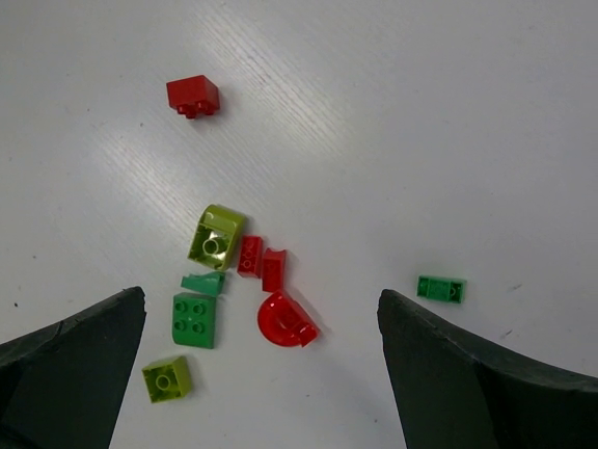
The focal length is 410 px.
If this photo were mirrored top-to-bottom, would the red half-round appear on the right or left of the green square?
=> right
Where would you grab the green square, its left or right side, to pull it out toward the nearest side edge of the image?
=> left
